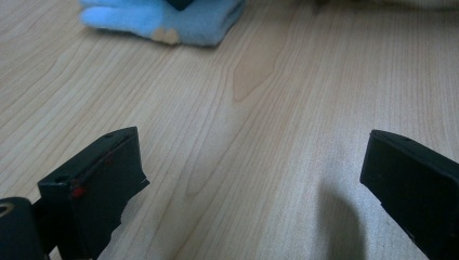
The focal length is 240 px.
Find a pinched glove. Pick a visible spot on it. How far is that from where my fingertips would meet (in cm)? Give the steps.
Where the fingertips would meet: pixel (249, 145), depth ≈ 11.4 cm
Pinched glove: pixel (162, 18), depth ≈ 16.1 cm
Ahead = object depth − fingertip depth = 16.1 − 11.4 = 4.7 cm
Right of the fingertips ≈ -5.6 cm
Down from the fingertips ≈ -8.4 cm
Straight-line distance = √(ahead² + right² + down²) = √(4.7² + (-5.6)² + (-8.4)²) = 11.1 cm
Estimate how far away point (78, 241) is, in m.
0.06
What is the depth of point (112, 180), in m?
0.07
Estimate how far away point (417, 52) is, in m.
0.15
